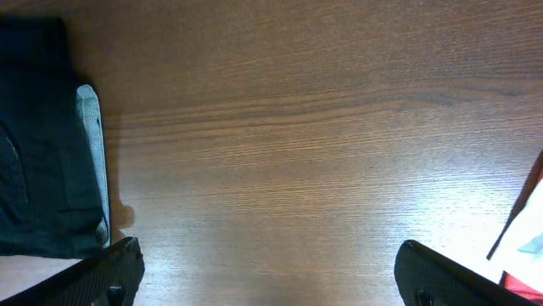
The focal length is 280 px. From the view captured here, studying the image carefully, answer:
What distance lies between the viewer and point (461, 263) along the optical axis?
286mm

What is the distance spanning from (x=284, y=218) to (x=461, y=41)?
0.801 ft

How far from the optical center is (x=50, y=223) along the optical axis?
0.354 metres

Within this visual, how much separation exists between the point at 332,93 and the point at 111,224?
330 mm

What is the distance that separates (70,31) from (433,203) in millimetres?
447

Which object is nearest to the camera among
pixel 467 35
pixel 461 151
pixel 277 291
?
pixel 467 35

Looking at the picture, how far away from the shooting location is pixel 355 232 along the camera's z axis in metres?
0.302

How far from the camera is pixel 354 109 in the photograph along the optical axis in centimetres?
27.5

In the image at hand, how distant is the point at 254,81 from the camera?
0.289 meters

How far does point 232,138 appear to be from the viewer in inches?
12.09

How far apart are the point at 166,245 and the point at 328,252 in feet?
0.680

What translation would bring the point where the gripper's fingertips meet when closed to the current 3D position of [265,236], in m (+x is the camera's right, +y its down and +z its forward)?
(-0.003, 0.065, 0.231)

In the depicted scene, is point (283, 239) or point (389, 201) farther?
point (283, 239)

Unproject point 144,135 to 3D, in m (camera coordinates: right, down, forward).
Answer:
(-0.149, -0.020, 0.329)

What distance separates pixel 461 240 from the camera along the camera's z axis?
0.281m

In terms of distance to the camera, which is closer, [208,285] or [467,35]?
[467,35]

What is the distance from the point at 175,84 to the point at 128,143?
0.098 m

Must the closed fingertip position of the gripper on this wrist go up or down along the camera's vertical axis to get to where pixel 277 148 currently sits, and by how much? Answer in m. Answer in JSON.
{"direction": "up", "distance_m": 0.039}

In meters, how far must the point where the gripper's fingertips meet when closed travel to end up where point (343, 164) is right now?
0.210

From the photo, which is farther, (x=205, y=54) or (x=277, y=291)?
(x=277, y=291)

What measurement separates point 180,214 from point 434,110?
30.5 cm

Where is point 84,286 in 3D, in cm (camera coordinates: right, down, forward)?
(-4.5, 3.2, 6.6)

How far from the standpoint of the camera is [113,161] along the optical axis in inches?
13.66

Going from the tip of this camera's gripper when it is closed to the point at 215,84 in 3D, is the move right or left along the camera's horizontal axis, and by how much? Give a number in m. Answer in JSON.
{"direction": "left", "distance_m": 0.057}

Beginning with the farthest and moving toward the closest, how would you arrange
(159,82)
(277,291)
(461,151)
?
(277,291)
(159,82)
(461,151)

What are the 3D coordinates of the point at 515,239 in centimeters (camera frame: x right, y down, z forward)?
(24.1, 8.5, 26.6)

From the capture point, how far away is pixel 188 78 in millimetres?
303
